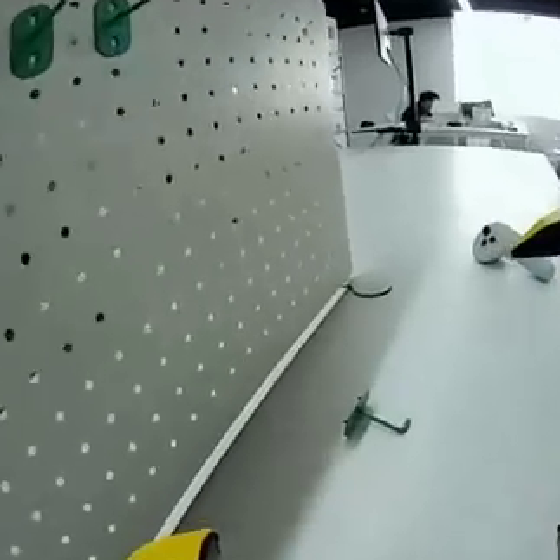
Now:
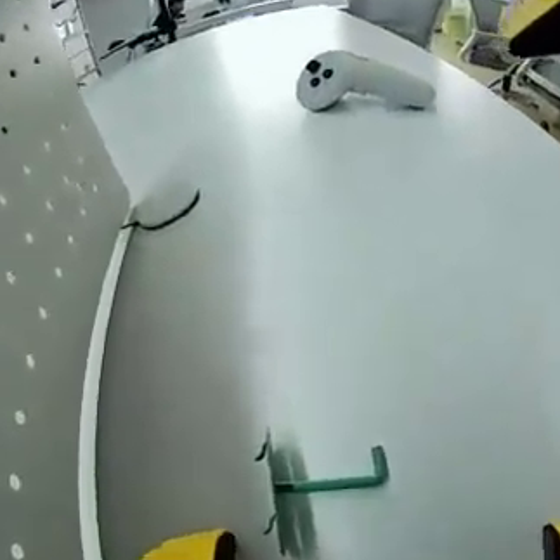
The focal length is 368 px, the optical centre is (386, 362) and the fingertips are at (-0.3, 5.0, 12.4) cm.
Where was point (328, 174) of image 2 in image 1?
[467, 305]
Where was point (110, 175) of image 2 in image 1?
[342, 230]
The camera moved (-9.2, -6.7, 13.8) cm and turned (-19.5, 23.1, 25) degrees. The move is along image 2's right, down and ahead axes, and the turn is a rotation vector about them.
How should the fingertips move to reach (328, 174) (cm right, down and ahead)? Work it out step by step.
In image 1: (467, 305)
Lens distortion: too large to triangulate
Depth by eye ≈ 22.2 cm
Right of the camera ≈ -3.9 cm
Down from the camera ≈ -12.7 cm
From the fingertips = (right, down, depth) - fingertips = (-3.9, -12.7, 22.2) - (-0.3, 5.0, 12.4) = (-3.6, -17.7, 9.8) cm
Between the fingers? no
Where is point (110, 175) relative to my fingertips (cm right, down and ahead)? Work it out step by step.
In image 1: (342, 230)
Lens distortion: too large to triangulate
Depth by eye ≈ 17.6 cm
Right of the camera ≈ -19.2 cm
Down from the camera ≈ -13.0 cm
From the fingertips = (right, down, depth) - fingertips = (-19.2, -13.0, 17.6) - (-0.3, 5.0, 12.4) = (-18.9, -18.0, 5.2) cm
Between the fingers? no
